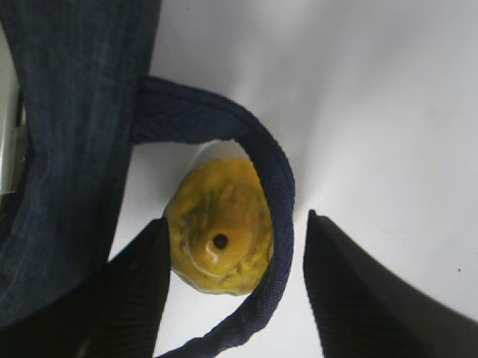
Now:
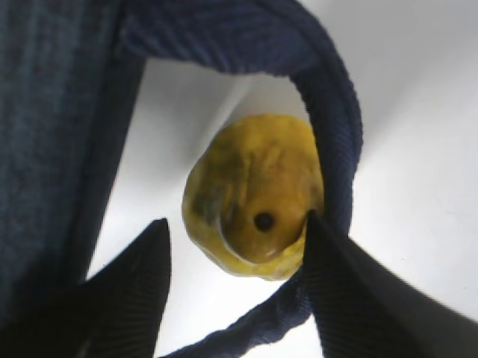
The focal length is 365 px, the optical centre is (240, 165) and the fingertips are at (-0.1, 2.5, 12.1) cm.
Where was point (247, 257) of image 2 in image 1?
[211, 270]
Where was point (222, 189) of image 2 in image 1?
[190, 220]
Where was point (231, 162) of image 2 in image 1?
[196, 198]
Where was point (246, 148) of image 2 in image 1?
[207, 187]
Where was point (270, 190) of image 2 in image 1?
[225, 217]
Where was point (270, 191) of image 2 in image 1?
[225, 218]
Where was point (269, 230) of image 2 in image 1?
[225, 247]
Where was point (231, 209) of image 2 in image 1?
[196, 234]
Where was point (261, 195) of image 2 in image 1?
[219, 221]
